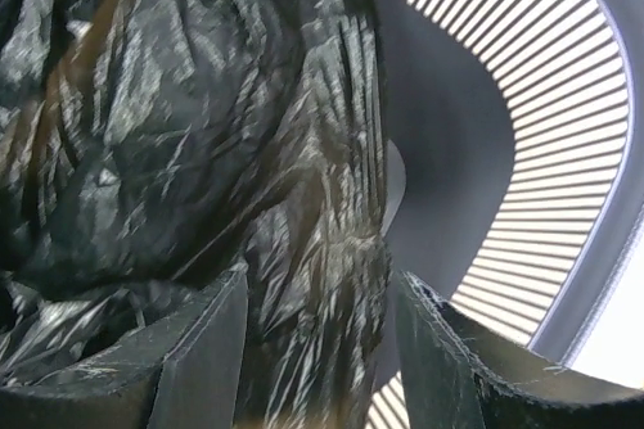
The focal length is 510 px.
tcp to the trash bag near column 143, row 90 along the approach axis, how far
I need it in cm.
4.4 cm.
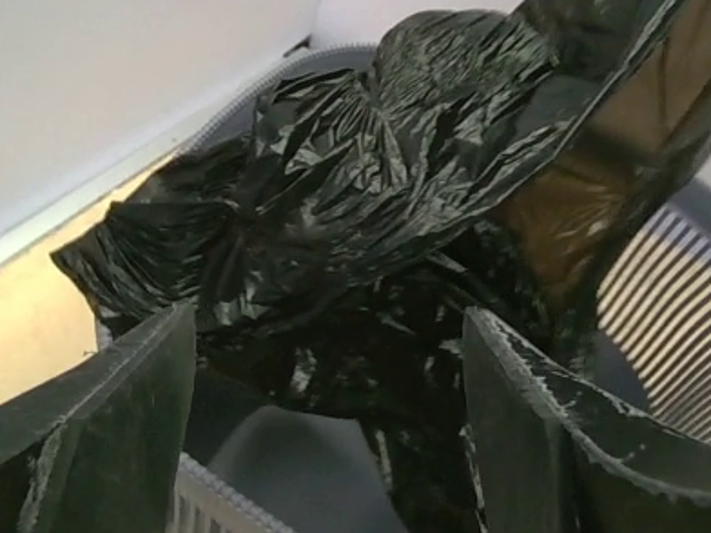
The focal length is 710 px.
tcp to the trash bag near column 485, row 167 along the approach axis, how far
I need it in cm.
4.3 cm.
